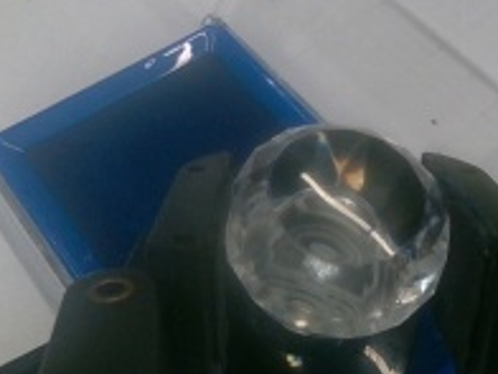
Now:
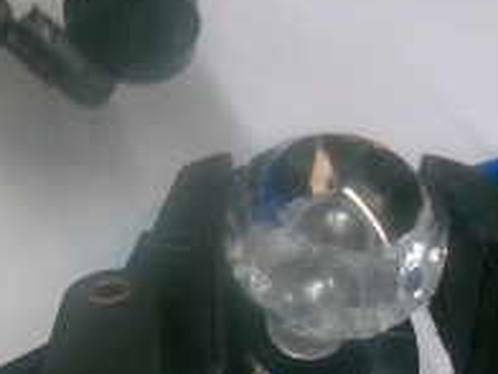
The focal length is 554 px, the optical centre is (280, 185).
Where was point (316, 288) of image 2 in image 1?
moved
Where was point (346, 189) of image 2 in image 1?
moved
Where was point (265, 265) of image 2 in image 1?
moved
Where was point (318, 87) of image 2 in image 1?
out of view
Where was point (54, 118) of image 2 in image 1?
out of view
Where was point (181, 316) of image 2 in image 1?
on the gripper
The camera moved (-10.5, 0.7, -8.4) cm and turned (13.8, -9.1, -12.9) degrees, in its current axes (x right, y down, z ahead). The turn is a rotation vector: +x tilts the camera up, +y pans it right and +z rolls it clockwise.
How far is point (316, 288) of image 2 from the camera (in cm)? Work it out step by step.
Same point in image 1: it moved, so can't triangulate
Depth by eye ≈ 8.1 cm
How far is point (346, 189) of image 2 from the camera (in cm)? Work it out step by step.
Same point in image 1: it moved, so can't triangulate
Depth by eye ≈ 8.7 cm
